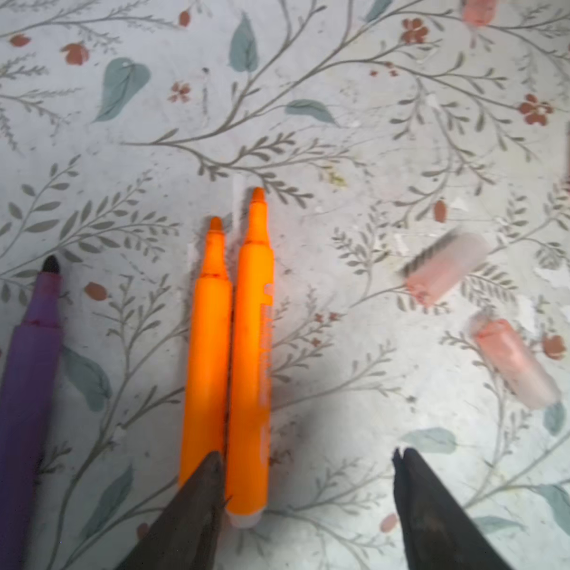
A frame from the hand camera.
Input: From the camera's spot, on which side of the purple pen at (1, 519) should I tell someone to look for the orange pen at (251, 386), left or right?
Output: Right.
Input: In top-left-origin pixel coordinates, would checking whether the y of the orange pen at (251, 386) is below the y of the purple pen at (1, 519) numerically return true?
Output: Yes.
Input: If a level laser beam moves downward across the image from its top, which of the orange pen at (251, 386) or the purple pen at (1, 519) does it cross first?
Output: The orange pen.
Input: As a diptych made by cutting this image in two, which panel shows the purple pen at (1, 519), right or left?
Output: Left.
